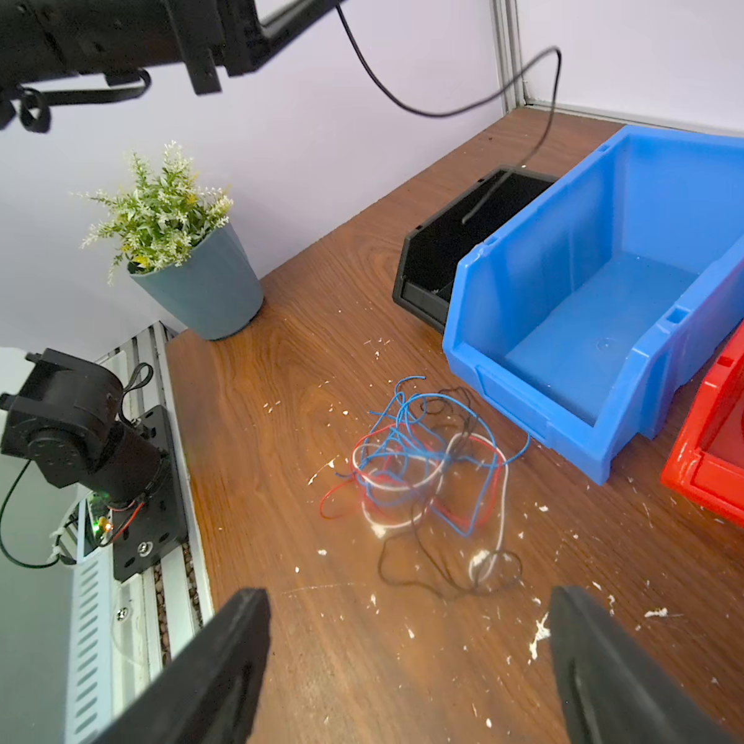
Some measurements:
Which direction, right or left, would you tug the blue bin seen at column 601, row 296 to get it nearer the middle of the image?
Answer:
left
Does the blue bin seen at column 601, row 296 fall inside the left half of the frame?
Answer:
no
